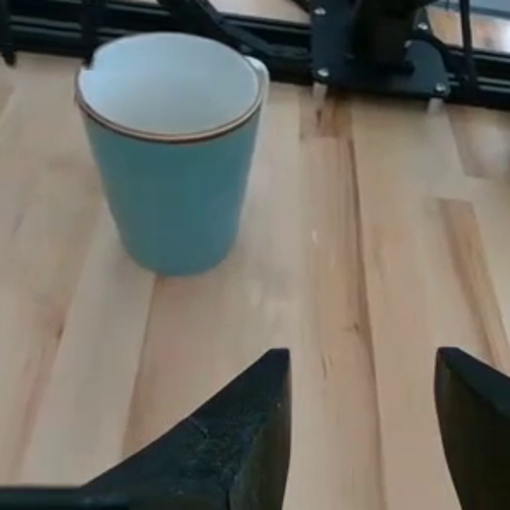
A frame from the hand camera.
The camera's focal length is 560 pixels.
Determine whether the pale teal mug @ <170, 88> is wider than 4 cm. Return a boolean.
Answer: True
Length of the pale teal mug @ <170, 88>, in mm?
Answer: Around 133 mm
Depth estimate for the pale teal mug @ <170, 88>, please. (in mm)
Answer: Around 287 mm
